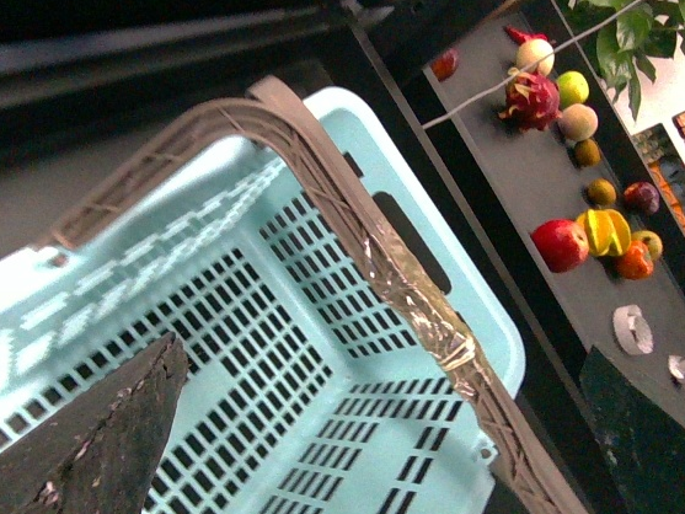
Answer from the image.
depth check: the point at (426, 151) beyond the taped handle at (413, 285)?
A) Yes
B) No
A)
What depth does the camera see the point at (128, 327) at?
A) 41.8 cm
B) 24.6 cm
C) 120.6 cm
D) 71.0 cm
A)
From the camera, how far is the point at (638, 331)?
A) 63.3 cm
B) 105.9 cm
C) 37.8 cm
B)
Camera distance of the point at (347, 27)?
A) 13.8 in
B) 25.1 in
B)
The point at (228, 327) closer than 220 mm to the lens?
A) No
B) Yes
A)
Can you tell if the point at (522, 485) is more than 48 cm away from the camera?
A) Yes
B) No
B)
